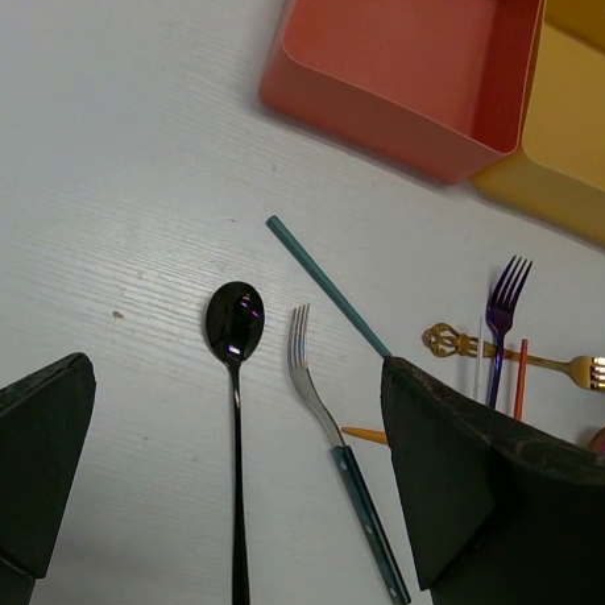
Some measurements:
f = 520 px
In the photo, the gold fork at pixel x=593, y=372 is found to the right of the gripper.
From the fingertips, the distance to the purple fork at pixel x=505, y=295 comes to 13 in.
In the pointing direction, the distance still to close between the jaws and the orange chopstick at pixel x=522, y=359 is 6 in.
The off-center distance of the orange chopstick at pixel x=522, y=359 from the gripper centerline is 9 in right.
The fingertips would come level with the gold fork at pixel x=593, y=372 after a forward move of 6 in.
